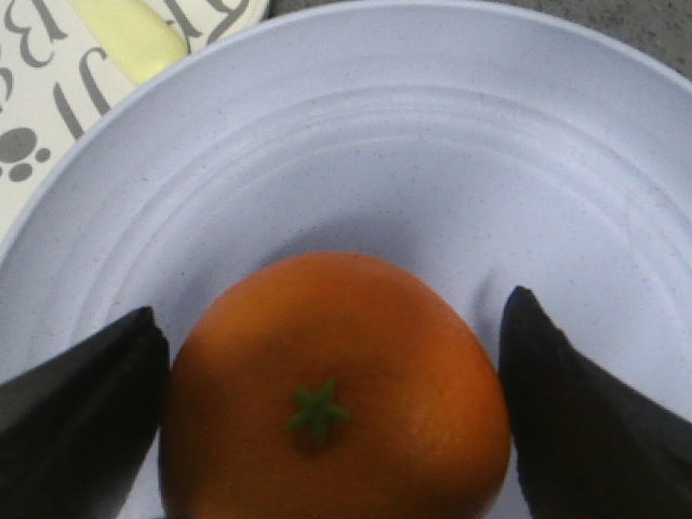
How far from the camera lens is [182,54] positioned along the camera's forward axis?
0.18 metres

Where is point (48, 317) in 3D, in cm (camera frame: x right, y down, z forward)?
(-8.1, 2.2, 14.4)

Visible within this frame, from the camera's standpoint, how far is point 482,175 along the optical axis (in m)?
0.16

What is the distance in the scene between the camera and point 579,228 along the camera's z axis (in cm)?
15.6

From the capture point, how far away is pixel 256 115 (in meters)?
0.16

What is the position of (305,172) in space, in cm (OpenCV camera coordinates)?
(-1.3, -2.0, 16.6)

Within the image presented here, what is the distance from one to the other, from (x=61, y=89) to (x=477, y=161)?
141mm

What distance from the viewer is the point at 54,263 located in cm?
14.5

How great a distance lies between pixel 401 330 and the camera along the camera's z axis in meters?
0.10

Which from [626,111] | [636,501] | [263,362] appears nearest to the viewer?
[636,501]

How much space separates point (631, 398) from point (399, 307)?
0.04 meters

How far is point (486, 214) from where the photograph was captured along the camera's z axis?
16.0 centimetres

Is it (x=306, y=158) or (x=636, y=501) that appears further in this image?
(x=306, y=158)

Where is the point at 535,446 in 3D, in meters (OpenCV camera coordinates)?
(0.033, 0.037, 0.095)

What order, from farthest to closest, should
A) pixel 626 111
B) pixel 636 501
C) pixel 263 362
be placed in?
pixel 626 111, pixel 263 362, pixel 636 501

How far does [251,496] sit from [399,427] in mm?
27

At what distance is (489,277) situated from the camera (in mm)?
156

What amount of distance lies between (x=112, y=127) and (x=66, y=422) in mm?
94

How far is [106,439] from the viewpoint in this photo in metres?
0.08

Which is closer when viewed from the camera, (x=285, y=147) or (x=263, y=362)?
(x=263, y=362)

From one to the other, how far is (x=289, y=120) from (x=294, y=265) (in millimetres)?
67
